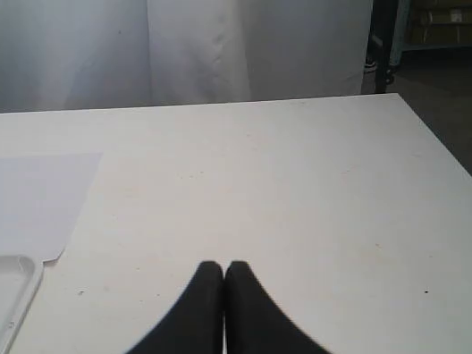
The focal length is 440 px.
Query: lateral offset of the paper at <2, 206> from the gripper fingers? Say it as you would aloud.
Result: left two hundred twenty-seven millimetres
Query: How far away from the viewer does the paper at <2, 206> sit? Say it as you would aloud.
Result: four hundred seventy-five millimetres
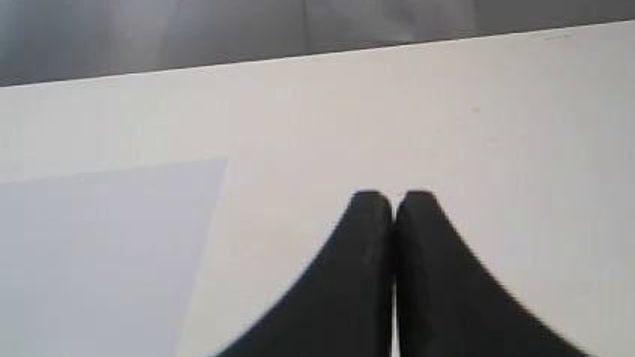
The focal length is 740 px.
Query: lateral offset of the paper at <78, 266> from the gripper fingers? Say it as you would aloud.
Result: left one hundred ninety millimetres
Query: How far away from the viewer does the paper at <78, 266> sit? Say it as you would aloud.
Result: four hundred seventy millimetres
